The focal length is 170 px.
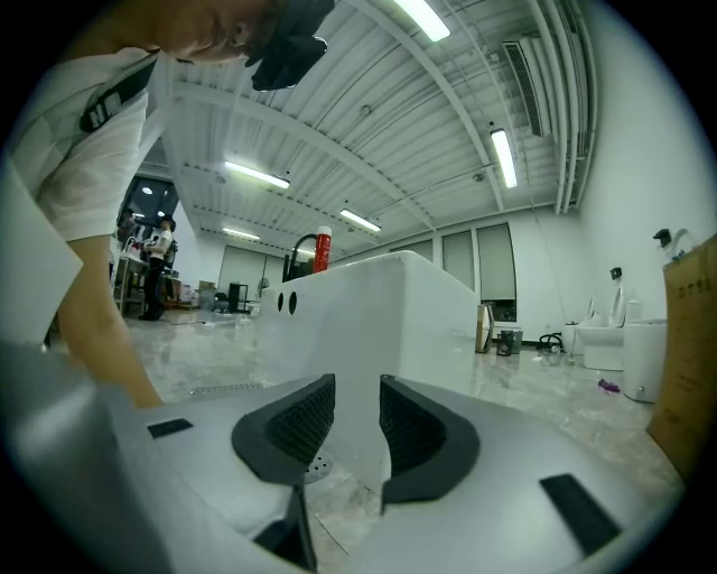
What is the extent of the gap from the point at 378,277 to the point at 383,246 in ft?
15.827

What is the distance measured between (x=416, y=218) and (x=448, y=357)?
12.769 ft

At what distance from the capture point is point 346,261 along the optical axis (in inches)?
217.56

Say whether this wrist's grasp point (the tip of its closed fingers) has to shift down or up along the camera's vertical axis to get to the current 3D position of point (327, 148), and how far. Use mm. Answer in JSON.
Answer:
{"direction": "up", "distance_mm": 2081}

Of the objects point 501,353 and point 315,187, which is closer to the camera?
point 501,353

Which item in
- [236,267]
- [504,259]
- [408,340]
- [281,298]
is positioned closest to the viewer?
[408,340]

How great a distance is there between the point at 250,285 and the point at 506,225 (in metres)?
7.007

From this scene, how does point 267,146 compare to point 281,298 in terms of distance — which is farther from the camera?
point 267,146

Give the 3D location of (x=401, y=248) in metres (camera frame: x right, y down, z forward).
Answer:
(1.195, -1.138, 4.593)

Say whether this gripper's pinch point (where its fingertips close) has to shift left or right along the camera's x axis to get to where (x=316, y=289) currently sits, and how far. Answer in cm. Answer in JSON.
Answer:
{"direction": "left", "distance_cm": 13.2}

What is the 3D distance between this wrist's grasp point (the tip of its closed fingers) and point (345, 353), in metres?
0.306

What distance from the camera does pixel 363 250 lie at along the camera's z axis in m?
5.277

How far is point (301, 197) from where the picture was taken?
3.310 m

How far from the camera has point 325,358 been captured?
0.453m

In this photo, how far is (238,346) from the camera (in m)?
1.268

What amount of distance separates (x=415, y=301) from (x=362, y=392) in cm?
22.5

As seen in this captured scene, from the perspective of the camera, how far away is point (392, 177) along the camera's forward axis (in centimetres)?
263.9

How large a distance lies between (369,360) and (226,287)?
19.198 ft

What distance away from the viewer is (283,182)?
244.9 centimetres

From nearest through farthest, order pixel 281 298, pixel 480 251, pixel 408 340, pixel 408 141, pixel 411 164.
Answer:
pixel 408 340 < pixel 281 298 < pixel 408 141 < pixel 411 164 < pixel 480 251

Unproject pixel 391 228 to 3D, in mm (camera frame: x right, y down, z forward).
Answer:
(846, -1578, 4210)

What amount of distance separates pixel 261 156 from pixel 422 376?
3548 millimetres

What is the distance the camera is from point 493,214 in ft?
9.156

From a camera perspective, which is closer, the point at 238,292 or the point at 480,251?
the point at 480,251

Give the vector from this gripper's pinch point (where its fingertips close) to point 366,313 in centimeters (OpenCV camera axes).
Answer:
(2.4, -0.1, 25.2)

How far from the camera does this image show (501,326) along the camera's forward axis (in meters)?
2.621

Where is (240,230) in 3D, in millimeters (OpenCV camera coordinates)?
(-3646, -1801, 4433)
